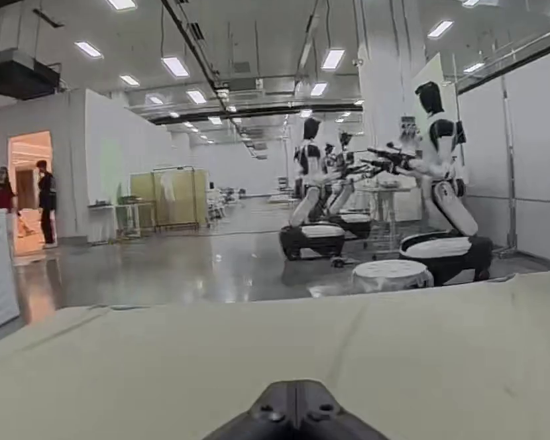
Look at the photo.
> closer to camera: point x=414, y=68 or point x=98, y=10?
point x=414, y=68
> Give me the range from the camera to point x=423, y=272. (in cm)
145 centimetres
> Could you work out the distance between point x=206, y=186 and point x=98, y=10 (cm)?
455 centimetres
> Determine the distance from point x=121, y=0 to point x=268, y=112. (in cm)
437 centimetres
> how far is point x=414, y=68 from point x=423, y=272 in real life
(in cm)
541 centimetres
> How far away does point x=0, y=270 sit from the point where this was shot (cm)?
231 centimetres
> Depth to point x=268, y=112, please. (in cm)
801 centimetres
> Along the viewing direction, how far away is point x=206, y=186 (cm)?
776 centimetres
